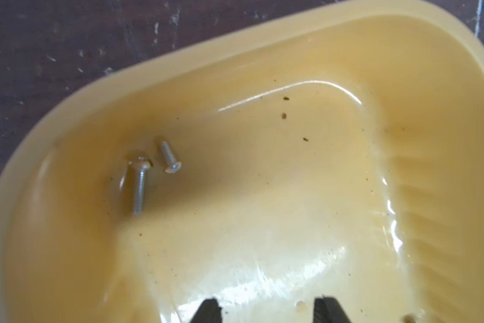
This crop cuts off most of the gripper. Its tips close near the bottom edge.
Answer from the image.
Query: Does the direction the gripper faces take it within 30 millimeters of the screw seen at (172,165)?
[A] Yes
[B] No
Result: B
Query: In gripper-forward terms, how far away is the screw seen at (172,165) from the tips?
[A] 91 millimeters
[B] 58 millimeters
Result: B
